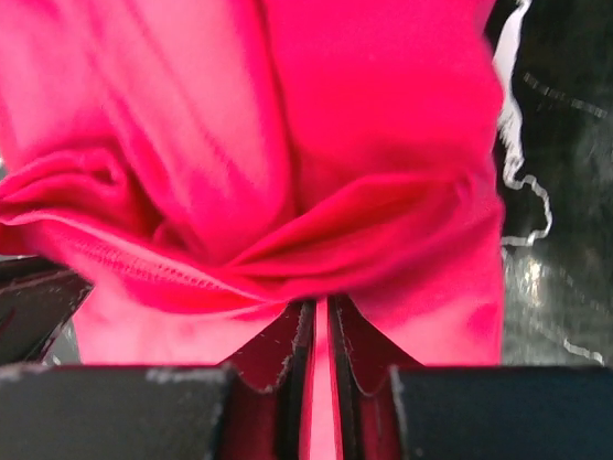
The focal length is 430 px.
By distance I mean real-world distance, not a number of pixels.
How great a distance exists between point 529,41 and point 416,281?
0.248ft

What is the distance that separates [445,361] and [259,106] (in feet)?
0.35

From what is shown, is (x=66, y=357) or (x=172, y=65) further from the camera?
(x=66, y=357)

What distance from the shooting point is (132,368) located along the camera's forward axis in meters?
0.04

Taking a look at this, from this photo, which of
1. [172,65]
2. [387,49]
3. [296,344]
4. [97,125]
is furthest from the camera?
[97,125]

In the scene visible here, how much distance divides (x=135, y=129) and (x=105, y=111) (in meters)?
0.01

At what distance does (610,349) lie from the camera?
0.450 feet

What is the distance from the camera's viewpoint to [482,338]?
14.3 centimetres

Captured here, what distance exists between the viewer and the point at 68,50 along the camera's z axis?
156mm

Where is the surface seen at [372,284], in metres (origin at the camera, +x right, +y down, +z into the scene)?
(0.021, 0.017, 0.138)

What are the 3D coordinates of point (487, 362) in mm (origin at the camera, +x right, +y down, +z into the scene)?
(63, 46, 146)

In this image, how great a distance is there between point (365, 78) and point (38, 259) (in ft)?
0.56

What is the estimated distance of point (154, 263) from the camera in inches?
6.37

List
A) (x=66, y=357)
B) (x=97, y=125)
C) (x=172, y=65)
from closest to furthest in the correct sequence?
(x=172, y=65), (x=97, y=125), (x=66, y=357)

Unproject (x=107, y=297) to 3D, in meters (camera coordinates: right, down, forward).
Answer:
(-0.095, 0.032, 0.210)

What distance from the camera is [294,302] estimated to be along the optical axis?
132mm

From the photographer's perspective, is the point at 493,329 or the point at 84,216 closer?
the point at 493,329

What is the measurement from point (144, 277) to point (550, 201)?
0.14m

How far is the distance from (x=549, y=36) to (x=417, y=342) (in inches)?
3.94

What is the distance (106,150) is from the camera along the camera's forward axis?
0.17 metres

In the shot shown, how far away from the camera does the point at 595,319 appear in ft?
0.44

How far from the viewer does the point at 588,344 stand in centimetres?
13.9

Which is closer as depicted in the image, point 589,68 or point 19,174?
point 589,68
